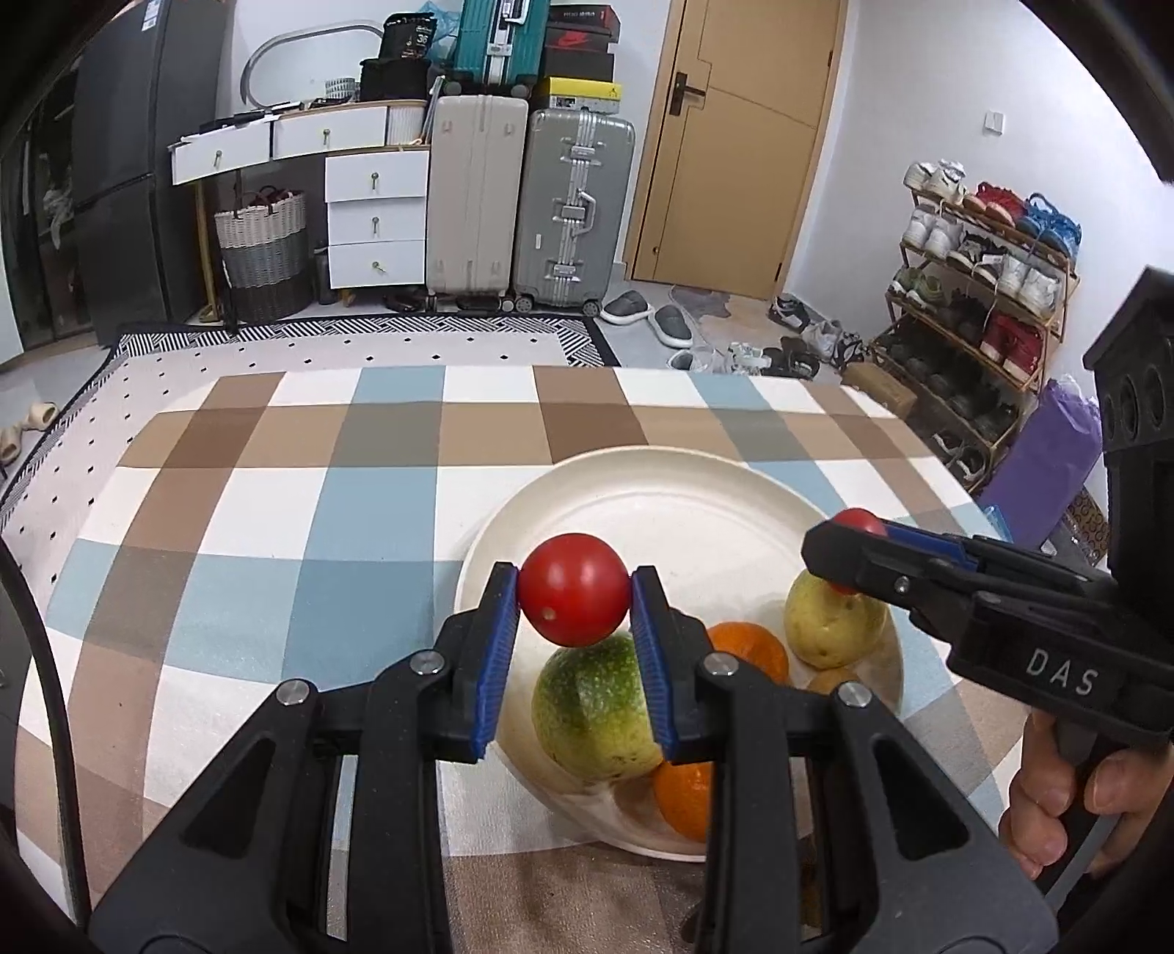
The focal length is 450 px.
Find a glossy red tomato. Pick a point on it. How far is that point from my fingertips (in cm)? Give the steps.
Where the fingertips would meet: pixel (574, 577), depth ~ 13.1 cm
Glossy red tomato: pixel (574, 589), depth ~ 10.7 cm
Forward = object depth - fingertip depth = 10.7 - 13.1 = -2.4 cm
Right of the fingertips ~ 0.0 cm
Down from the fingertips ~ -0.3 cm
Distance = sqrt(forward**2 + right**2 + down**2) = sqrt((-2.4)**2 + 0.0**2 + (-0.3)**2) = 2.4 cm
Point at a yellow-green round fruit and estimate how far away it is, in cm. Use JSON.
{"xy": [826, 624], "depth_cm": 16.6}
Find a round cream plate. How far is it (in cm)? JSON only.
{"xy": [742, 485], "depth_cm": 25.8}
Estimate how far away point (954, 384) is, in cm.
120.8
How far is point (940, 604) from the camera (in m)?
0.099
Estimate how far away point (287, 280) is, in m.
1.449
